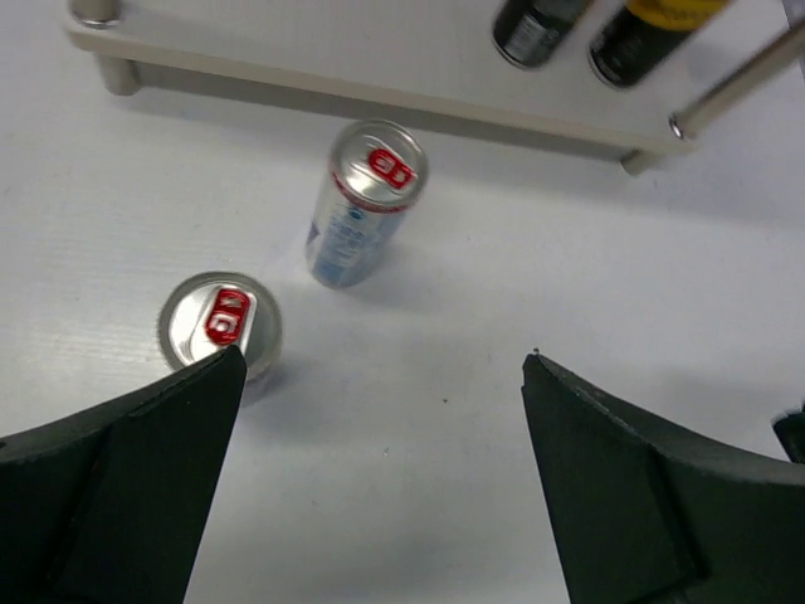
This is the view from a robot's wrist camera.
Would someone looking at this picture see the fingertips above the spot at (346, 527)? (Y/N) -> Y.
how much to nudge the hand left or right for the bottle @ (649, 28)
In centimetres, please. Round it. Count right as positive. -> 19
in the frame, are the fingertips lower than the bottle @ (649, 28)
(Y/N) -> Y.
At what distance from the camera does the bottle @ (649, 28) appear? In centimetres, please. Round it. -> 36
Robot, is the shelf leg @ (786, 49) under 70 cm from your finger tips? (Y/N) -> Y.
